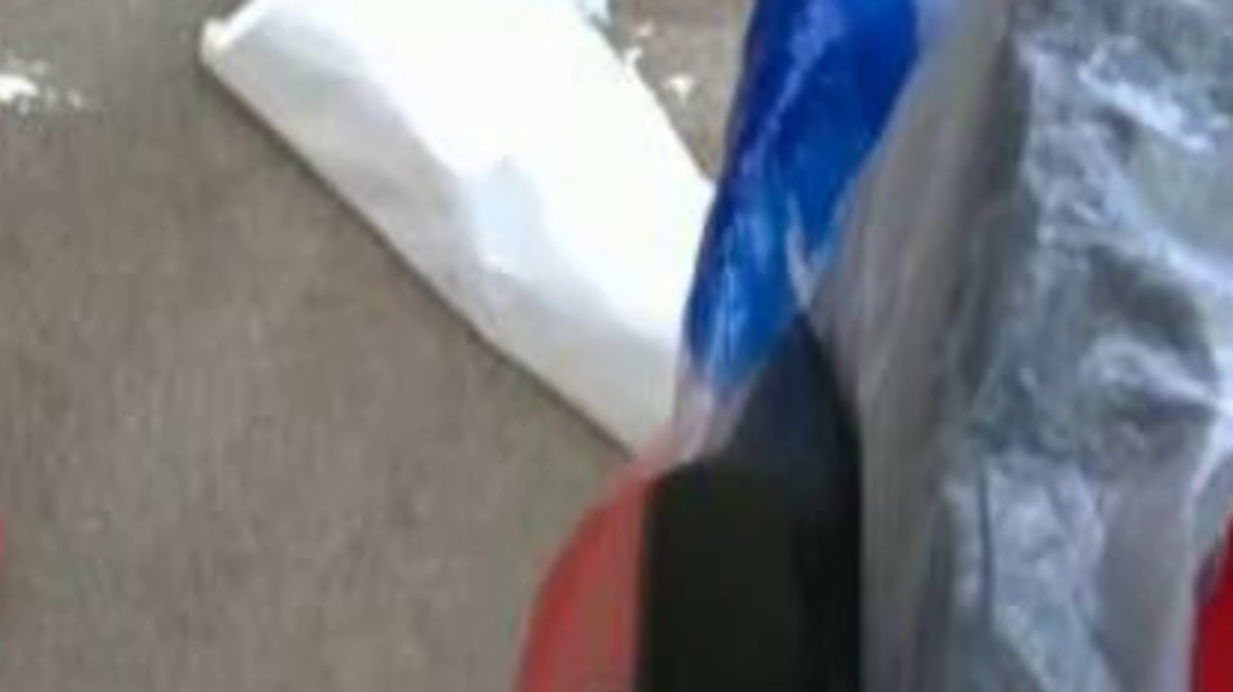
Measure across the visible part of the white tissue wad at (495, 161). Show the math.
Real size ≈ 10.8 cm
Edge pixels: (403, 258), (607, 46)
Apparent size = √((607 - 403)² + (258 - 46)²) = 294 px
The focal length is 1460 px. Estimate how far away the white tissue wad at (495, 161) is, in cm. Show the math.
Distance = focal length · real size / apparent size = 1460 · 10.8 / 294 = 53.6 cm
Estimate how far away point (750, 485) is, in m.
0.119
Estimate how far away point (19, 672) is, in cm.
42.3
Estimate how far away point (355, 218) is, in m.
0.522
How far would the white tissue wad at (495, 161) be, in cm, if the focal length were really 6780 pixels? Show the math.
Distance = focal length · real size / apparent size = 6780 · 10.8 / 294 = 249.1 cm
